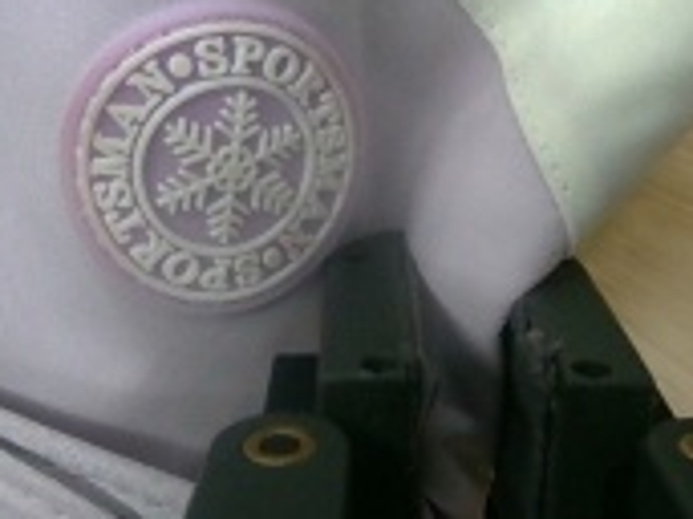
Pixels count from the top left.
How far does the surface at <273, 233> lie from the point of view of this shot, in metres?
Approximately 0.095 m
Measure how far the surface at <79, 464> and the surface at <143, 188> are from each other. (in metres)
Approximately 0.030 m
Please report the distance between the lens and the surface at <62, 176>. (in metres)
Approximately 0.088 m
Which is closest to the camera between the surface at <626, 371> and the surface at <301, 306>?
The surface at <626, 371>
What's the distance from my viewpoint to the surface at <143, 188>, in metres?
Approximately 0.090 m
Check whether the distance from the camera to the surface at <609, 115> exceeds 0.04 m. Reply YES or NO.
YES
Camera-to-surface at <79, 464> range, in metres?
Approximately 0.093 m
